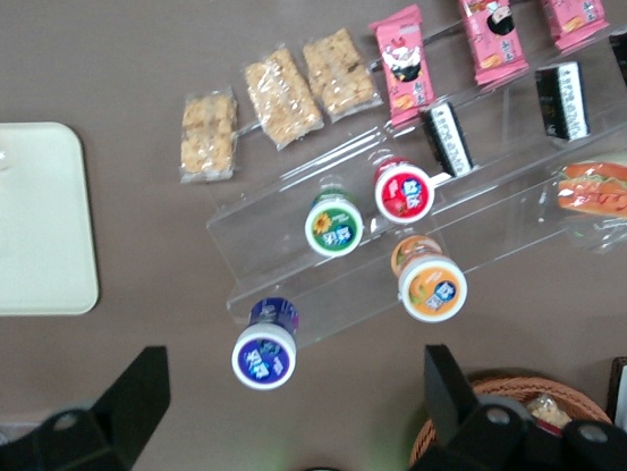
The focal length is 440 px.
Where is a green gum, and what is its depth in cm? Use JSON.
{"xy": [335, 226], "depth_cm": 42.0}
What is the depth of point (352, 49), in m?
0.52
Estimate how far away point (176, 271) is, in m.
0.61
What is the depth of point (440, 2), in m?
0.54
